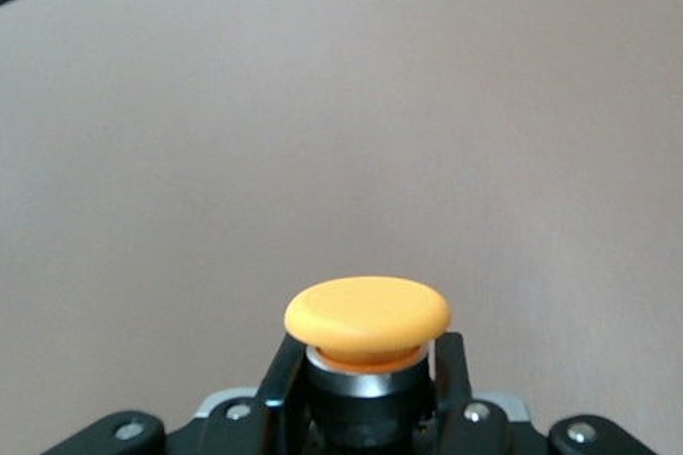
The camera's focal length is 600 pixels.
Question: Determine the physical width of the button seen at (369, 324).
[A] 77mm [B] 17mm [C] 8mm [D] 36mm
Answer: D

Question: I'd like the distance from the camera to the button seen at (369, 324).
[A] 80mm [B] 129mm
Answer: B

